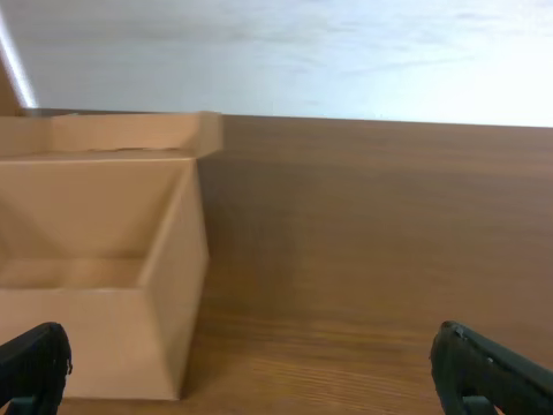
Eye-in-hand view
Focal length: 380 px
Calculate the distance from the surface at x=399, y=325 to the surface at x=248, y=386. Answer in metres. They're about 0.117 m apart.
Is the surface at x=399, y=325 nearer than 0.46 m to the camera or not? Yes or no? Yes
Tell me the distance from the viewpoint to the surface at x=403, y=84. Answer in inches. It's roughly 21.9 in from the lens.
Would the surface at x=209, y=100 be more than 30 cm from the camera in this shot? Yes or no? Yes
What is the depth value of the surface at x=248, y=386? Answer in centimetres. Depth: 23.8 cm.
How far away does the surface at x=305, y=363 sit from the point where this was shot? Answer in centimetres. Depth: 25.1 cm.
